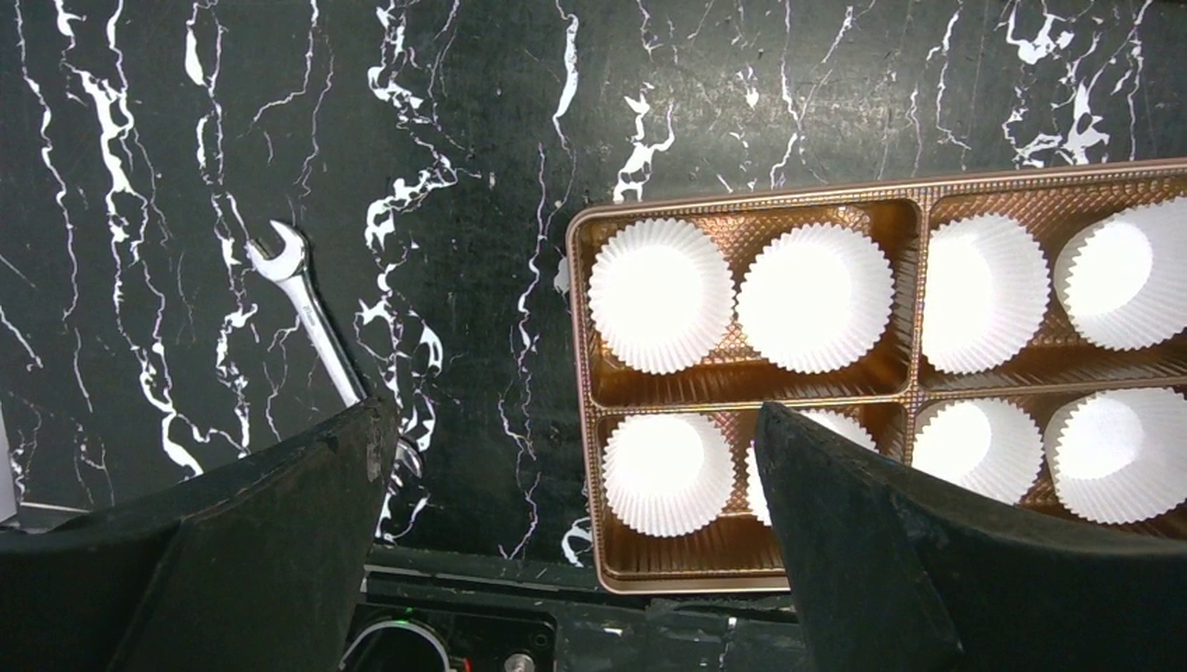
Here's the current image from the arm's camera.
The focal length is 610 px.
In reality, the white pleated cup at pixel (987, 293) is 6.1 centimetres wide.
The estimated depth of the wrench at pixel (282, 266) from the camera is 33.7 centimetres.
